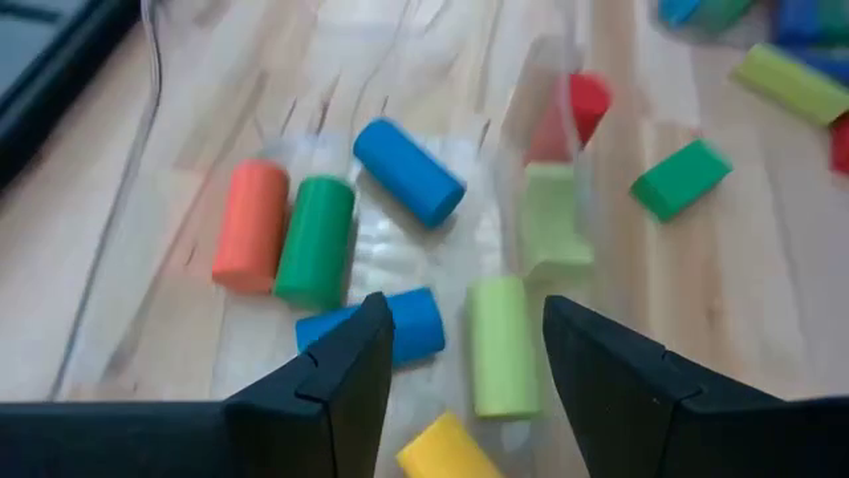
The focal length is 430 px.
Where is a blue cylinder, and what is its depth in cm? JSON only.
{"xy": [399, 163], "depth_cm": 22.8}
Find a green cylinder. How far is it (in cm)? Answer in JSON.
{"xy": [313, 259], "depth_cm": 19.8}
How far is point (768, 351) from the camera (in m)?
0.232
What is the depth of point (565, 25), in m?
0.339
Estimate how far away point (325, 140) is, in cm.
26.7
